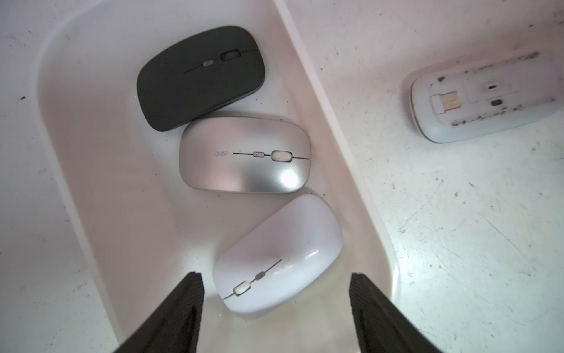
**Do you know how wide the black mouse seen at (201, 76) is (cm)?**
The black mouse seen at (201, 76): about 6 centimeters.

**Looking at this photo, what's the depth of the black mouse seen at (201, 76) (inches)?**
Its depth is about 6 inches.

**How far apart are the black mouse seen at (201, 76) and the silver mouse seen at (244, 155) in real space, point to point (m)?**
Best guess: 0.07 meters.

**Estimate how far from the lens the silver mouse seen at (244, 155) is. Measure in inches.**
That's 6 inches.

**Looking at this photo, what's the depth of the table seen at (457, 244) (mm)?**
The camera is 170 millimeters from the table seen at (457, 244).

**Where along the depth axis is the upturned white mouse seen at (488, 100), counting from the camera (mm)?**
Looks like 149 millimeters.

